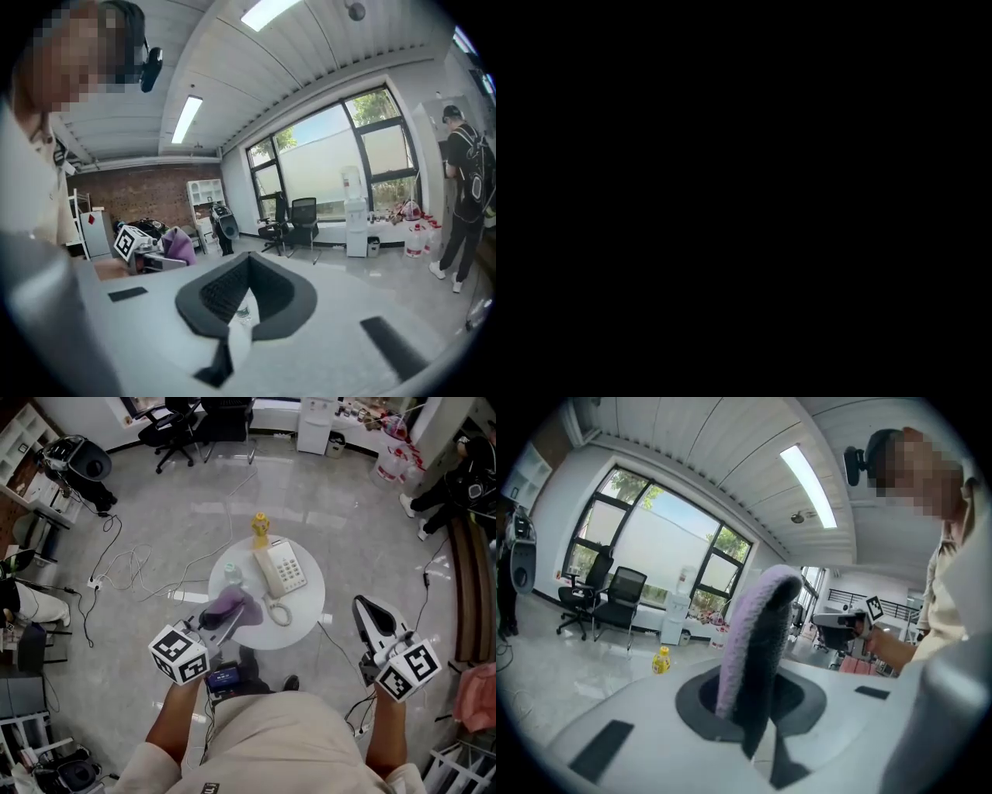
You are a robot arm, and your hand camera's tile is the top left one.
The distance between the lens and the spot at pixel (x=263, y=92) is 166 centimeters.
